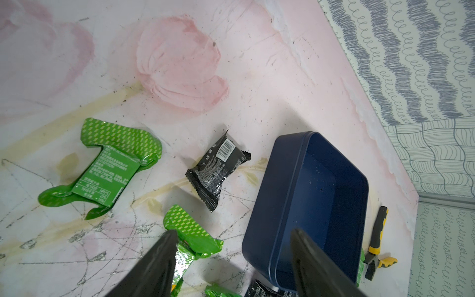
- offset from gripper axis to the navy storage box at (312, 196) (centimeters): 14.3 to the right and 12.8 down
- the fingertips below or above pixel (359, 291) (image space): above
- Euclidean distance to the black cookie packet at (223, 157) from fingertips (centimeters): 10.4
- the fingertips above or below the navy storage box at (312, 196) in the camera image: below
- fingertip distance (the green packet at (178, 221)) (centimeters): 9.2
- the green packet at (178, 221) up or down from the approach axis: down
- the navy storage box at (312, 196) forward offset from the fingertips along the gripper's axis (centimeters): 17.0
